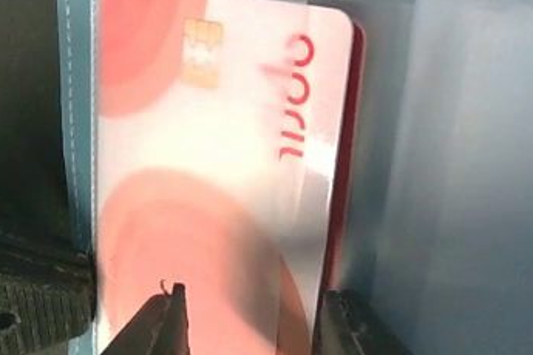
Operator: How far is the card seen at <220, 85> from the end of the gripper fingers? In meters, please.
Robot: 0.04
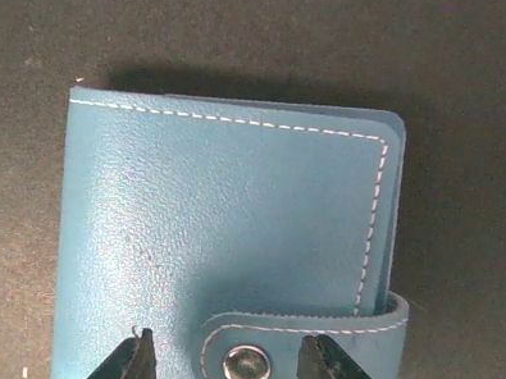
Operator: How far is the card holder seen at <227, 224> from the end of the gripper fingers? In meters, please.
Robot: 0.03
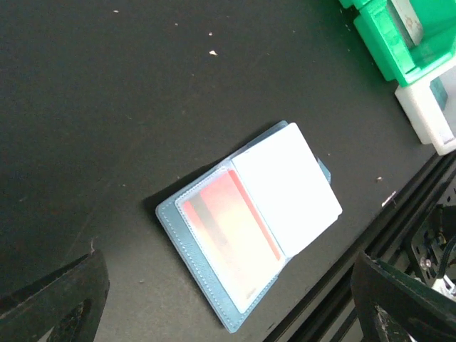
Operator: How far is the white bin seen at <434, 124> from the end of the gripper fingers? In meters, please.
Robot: 0.42
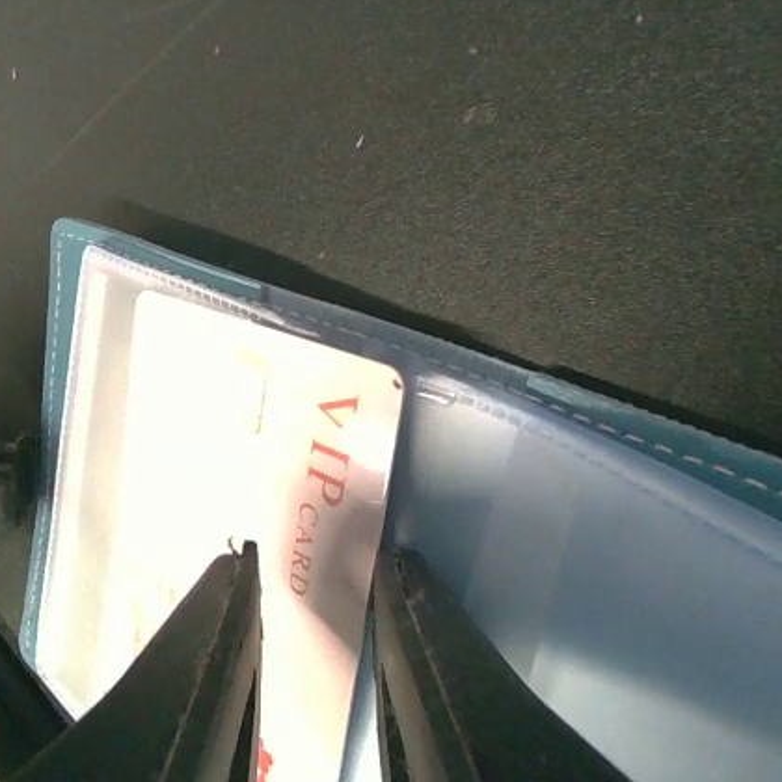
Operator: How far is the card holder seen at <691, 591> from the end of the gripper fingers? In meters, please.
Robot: 0.04
